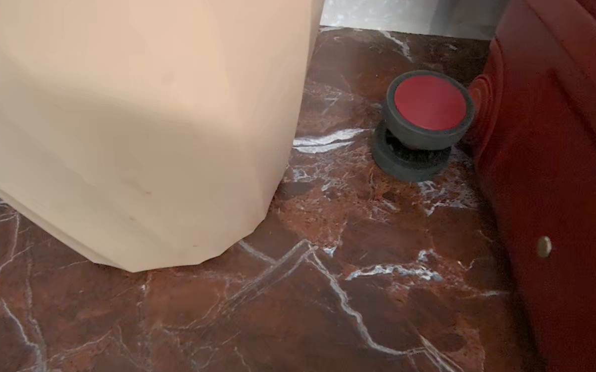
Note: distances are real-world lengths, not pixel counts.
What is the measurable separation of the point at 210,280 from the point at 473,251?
0.522 feet

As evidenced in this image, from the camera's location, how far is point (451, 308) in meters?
0.183

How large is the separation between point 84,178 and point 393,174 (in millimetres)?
193

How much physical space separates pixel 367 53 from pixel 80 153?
0.313m

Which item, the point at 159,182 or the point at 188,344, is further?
the point at 188,344

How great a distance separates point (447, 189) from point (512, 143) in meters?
0.059

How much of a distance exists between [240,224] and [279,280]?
0.037 meters

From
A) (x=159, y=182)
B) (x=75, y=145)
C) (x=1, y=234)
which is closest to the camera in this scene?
(x=75, y=145)

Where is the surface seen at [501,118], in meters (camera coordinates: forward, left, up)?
(0.202, -0.117, 0.036)

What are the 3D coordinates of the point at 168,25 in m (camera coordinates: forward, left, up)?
(0.083, 0.032, 0.036)

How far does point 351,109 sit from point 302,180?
91mm

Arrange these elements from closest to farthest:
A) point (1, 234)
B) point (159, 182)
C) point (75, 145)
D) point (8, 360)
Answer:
1. point (75, 145)
2. point (159, 182)
3. point (8, 360)
4. point (1, 234)

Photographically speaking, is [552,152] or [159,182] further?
[552,152]

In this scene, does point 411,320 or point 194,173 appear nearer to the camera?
point 194,173

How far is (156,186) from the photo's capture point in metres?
0.121

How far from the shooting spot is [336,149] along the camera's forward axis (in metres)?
0.262

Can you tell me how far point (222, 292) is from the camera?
18.1 centimetres

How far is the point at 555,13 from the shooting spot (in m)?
0.157

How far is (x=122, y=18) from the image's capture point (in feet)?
0.251

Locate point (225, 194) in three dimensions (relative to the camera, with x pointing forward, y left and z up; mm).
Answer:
(150, 33, -4)

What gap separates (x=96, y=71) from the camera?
0.083m

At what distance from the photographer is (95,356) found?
156 mm

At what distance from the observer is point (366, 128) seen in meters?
0.279
